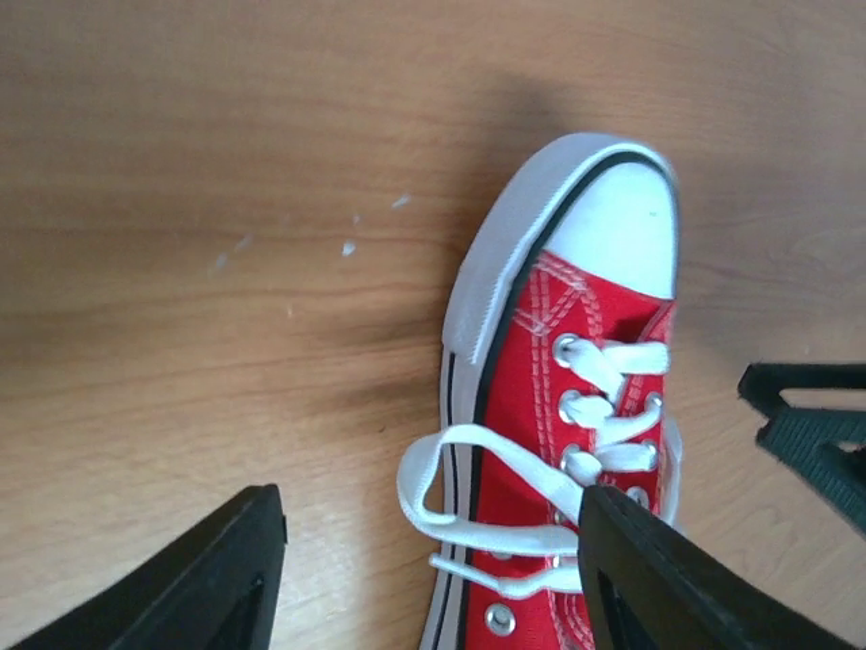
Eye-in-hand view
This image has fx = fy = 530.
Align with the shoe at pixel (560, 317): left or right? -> Right
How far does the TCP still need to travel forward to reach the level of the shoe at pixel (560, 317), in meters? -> 0.068 meters
